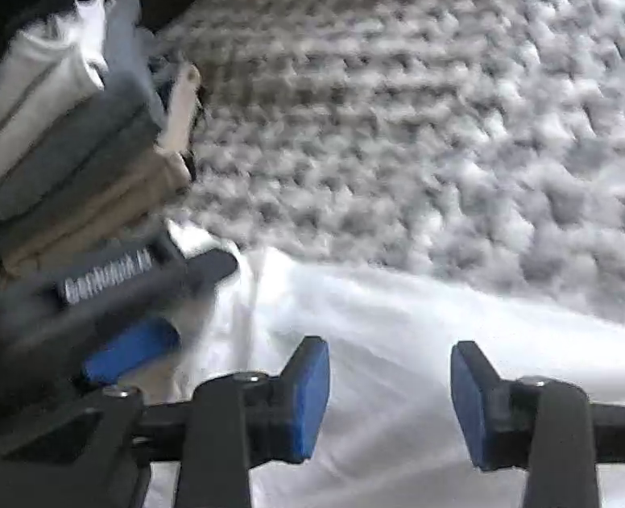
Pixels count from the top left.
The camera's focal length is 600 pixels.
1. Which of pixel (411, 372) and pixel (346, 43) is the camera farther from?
Pixel (346, 43)
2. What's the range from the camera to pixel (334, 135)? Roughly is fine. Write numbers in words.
Thirty-seven centimetres
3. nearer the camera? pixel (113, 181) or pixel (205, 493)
Pixel (205, 493)
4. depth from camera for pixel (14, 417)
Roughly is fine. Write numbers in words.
Seventeen centimetres
